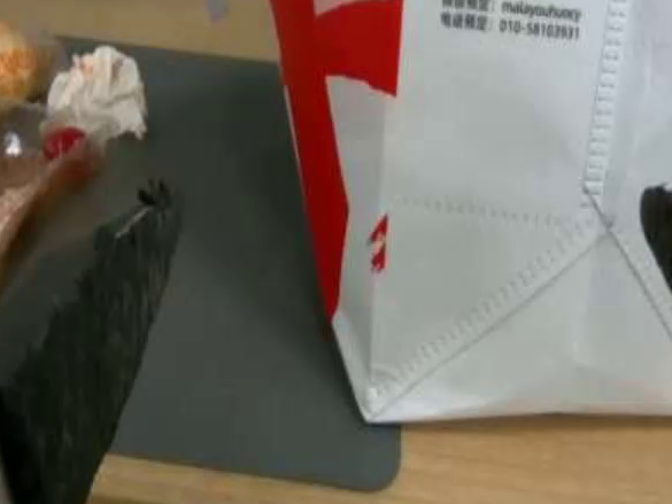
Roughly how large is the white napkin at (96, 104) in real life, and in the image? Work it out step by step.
True size ~ 7.7 cm
Edge pixels: (92, 51), (100, 139)
Size in pixels = sqrt((100 - 92)**2 + (139 - 51)**2) = 88 px
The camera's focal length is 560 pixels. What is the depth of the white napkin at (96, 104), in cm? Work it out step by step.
Distance = focal length * true size / size in pixels = 560 * 7.7 / 88 = 49.0 cm
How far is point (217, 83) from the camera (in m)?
0.574
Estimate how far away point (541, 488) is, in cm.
27.7
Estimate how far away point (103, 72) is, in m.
0.488
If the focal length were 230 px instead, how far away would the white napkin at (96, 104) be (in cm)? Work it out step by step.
Distance = focal length * true size / size in pixels = 230 * 7.7 / 88 = 20.1 cm
